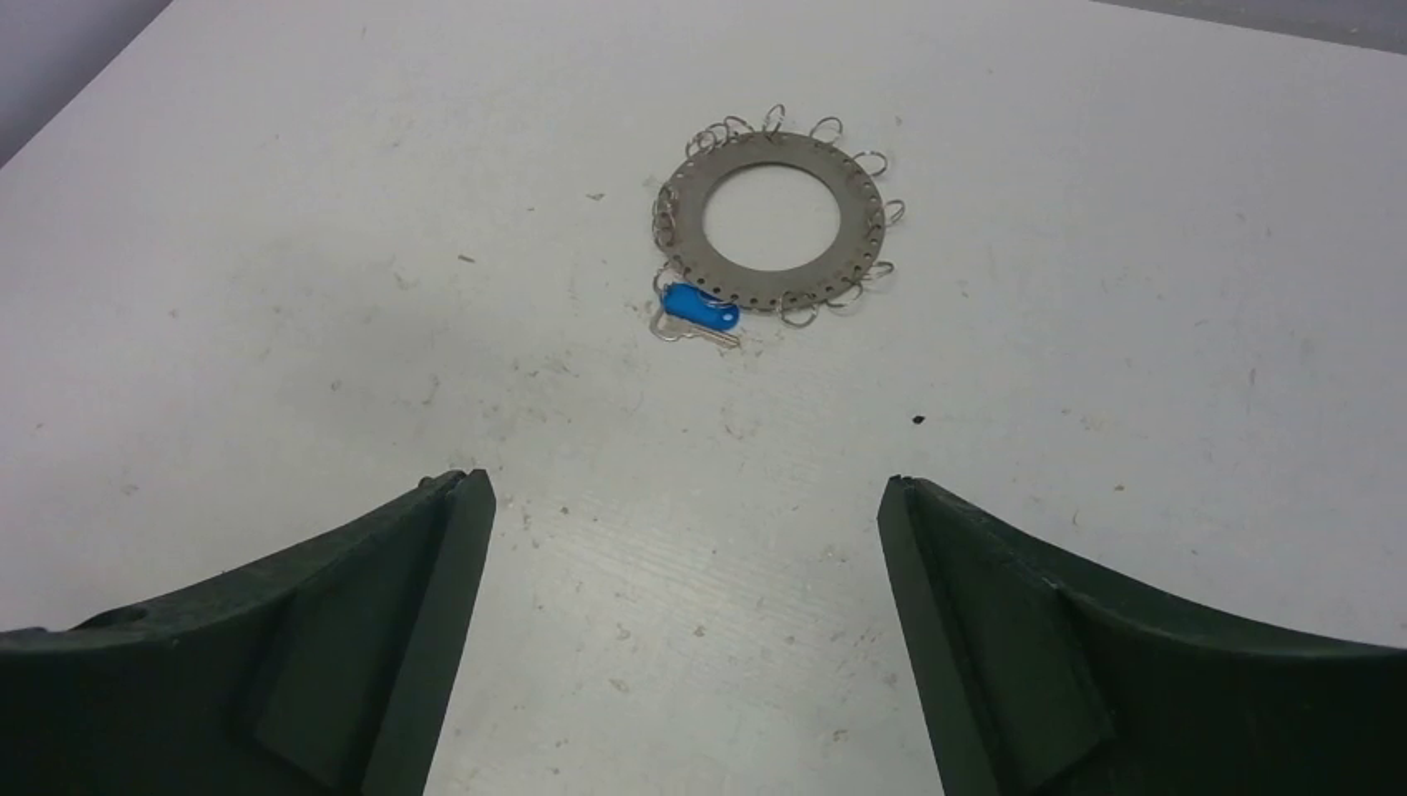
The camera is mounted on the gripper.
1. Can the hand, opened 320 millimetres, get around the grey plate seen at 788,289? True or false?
True
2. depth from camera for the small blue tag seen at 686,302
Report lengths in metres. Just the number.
0.425
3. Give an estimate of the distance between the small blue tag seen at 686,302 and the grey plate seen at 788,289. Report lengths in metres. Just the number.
0.061
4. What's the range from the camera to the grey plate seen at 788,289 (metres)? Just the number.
0.423
